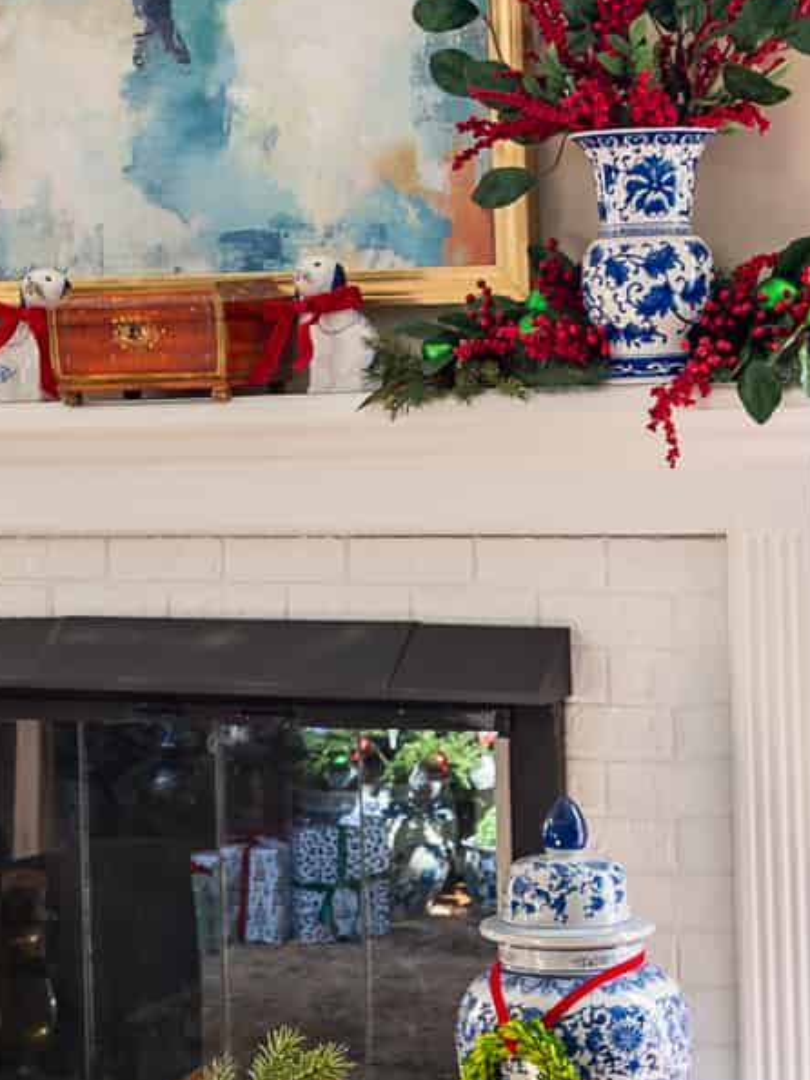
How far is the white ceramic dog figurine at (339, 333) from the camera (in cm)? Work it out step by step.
Edges: (327, 257), (342, 395)
Real size ~ 20.5 cm
Apparent size = sqrt((342 - 327)**2 + (395 - 257)**2) = 139 px
Focal length ~ 2950 px
Depth = focal length * real size / apparent size = 2950 * 20.5 / 139 = 435.1 cm
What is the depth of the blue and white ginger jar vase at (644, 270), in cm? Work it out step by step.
Edges: (642, 129), (655, 380)
Real size ~ 34.9 cm
Apparent size = sqrt((655 - 642)**2 + (380 - 129)**2) = 251 px
Depth = focal length * real size / apparent size = 2950 * 34.9 / 251 = 410.2 cm
